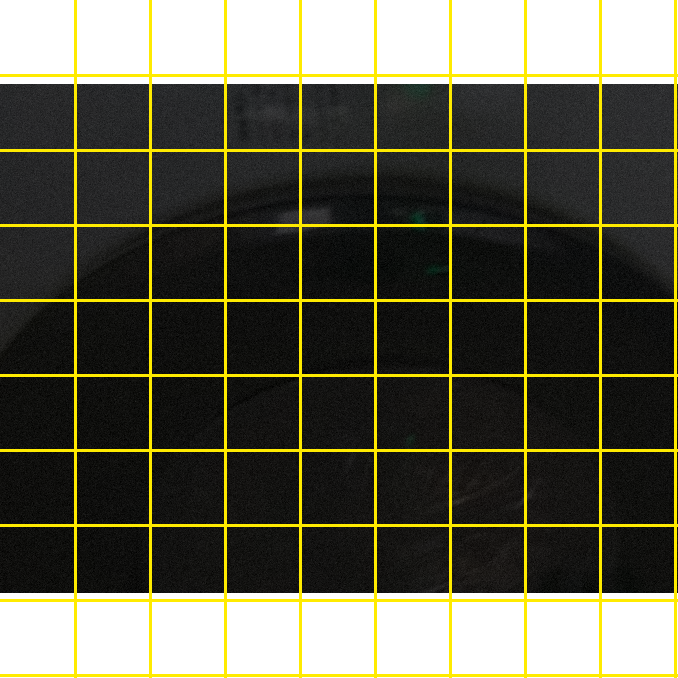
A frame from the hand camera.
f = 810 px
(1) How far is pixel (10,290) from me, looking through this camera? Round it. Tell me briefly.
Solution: The depth of pixel (10,290) is 46 cm.
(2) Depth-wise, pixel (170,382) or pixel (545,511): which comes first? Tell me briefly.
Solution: Of pixel (170,382) and pixel (545,511), the one in front from the camera's view is pixel (170,382).
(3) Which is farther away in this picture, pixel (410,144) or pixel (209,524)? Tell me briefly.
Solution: Between pixel (410,144) and pixel (209,524), the object deeper in the scene is pixel (209,524).
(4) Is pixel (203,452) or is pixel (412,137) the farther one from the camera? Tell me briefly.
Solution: Ranking pixel (203,452) and pixel (412,137) by depth, the farther comes out as pixel (203,452).
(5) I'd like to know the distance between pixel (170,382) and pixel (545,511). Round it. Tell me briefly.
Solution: The actual distance between pixel (170,382) and pixel (545,511) is close to 23 cm.
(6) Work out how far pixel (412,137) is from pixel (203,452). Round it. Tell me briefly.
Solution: As the crow flies, pixel (412,137) to pixel (203,452) is 20 cm.
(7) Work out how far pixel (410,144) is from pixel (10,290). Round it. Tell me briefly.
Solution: The real-world distance between pixel (410,144) and pixel (10,290) is approximately 21 cm.
